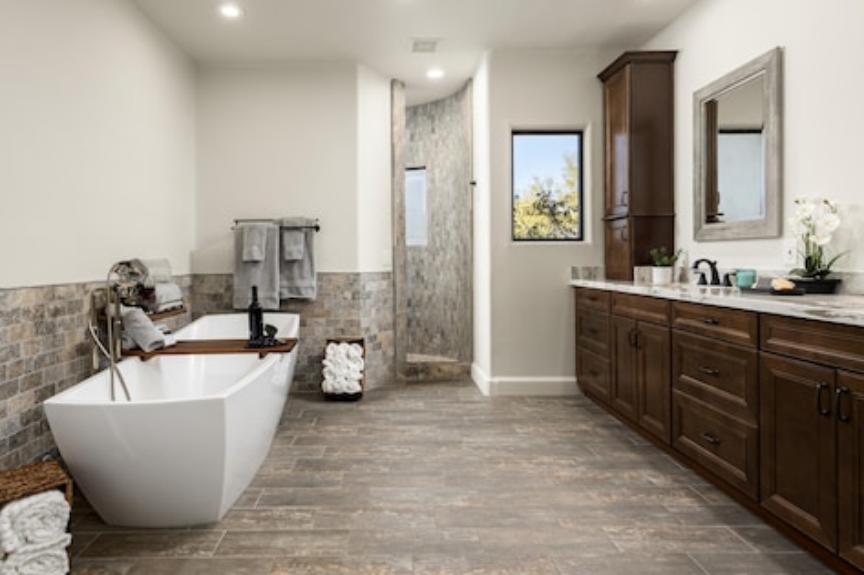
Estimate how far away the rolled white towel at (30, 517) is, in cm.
178.6
